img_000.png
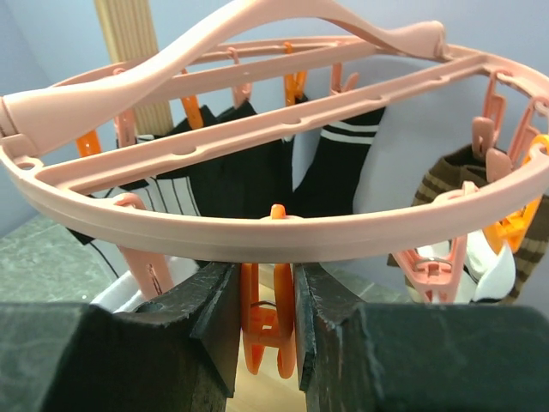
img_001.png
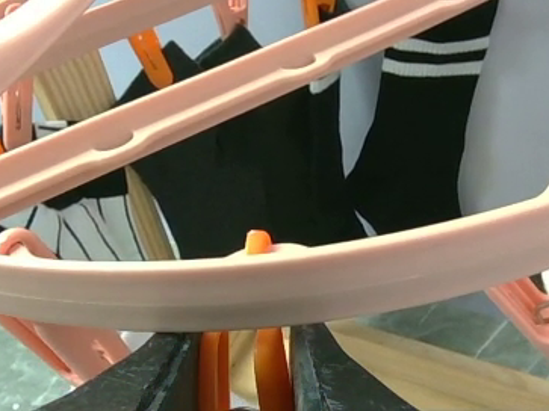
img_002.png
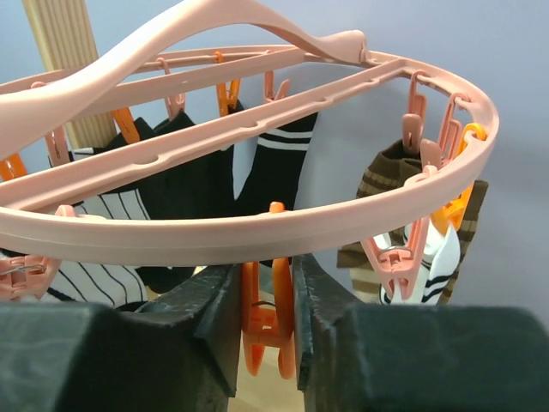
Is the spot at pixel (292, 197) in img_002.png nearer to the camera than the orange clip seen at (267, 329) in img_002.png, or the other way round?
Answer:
The orange clip seen at (267, 329) in img_002.png.
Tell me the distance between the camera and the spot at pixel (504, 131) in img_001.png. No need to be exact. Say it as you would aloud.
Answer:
Forty-four centimetres.
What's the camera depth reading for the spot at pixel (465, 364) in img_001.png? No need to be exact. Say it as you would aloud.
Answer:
Fifty centimetres.
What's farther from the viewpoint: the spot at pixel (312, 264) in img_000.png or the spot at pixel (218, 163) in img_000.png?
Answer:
The spot at pixel (218, 163) in img_000.png.
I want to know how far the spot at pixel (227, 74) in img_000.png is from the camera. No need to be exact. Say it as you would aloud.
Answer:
Twenty-four centimetres.
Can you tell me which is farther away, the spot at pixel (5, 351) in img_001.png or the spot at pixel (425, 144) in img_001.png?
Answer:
The spot at pixel (5, 351) in img_001.png.
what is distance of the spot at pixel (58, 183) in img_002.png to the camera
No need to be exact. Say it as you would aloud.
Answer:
Fourteen centimetres.
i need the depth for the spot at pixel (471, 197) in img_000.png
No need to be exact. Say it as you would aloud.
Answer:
Twelve centimetres.
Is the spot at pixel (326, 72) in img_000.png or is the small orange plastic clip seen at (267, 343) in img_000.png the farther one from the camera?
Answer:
The spot at pixel (326, 72) in img_000.png.
